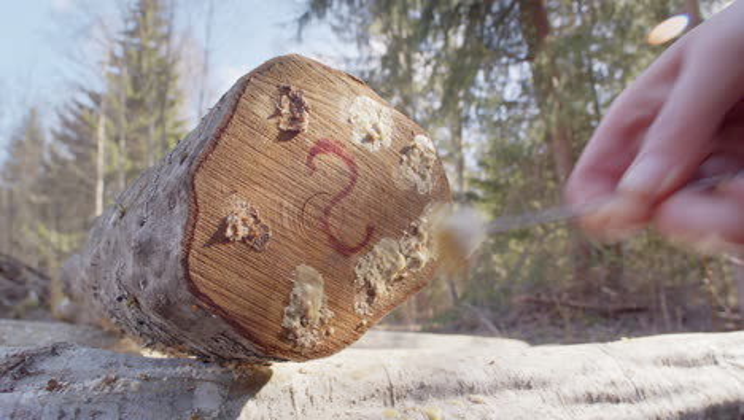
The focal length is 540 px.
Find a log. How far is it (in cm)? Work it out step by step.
Location: (269, 225)
Edge pixels: (72, 317), (431, 145)
Apparent size = √((431 - 72)² + (317 - 145)²) = 398 px
Actual size ≈ 19.0 cm
Distance from the camera = focal length × actual size / apparent size = 540 × 19.0 / 398 = 25.8 cm
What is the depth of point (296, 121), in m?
0.26
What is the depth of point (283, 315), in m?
0.25
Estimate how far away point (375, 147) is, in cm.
28.2
